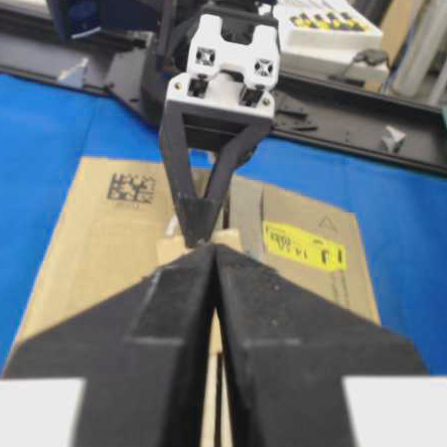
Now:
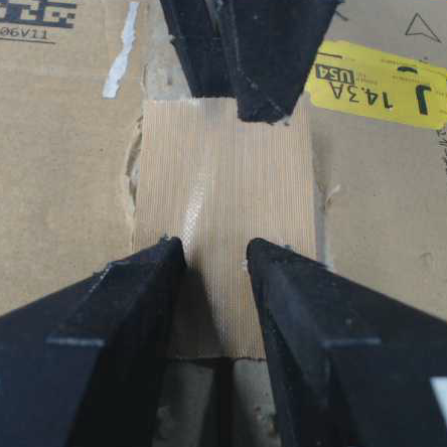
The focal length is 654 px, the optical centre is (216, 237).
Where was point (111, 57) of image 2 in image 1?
[169, 217]
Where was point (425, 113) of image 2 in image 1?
[324, 263]
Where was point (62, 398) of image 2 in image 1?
on the gripper
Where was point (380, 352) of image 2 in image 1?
on the gripper
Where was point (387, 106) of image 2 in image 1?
[305, 257]
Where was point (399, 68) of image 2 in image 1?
[313, 240]
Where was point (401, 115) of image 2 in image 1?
[312, 262]
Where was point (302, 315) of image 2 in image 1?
on the gripper
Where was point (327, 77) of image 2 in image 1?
[276, 239]
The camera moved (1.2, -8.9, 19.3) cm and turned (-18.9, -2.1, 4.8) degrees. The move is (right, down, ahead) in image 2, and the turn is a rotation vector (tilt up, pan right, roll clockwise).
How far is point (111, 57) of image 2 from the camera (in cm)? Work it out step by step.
In image 1: (169, 217)
Lens distortion: small
Corrected for the turn = (169, 217) rotated by (18.9, 2.1, -4.8) degrees = (180, -6)
Parallax in x = 180 - 111 = 69 px
Pixels from centre = 180 - 216 = -36 px
Depth = (focal length * move right - pixels from centre * move ahead) / parallax = (654 * 1.2 - (-36) * 19.3) / 69 = (784.8 - (-694.8)) / 69 = 1479.6 / 69 = 21.4 cm
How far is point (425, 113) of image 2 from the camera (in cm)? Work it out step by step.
In image 1: (324, 263)
Lens distortion: small
Corrected for the turn = (324, 263) rotated by (18.9, 2.1, -4.8) degrees = (347, 30)
Parallax in y = 30 - 113 = -83 px
Pixels from centre = 30 - 237 = -207 px
Depth = (focal length * move down - pixels from centre * move ahead) / parallax = (654 * (-8.9) - (-207) * 19.3) / (-83) = (-5820.6 - (-3995.1)) / (-83) = -1825.5 / (-83) = 22.0 cm
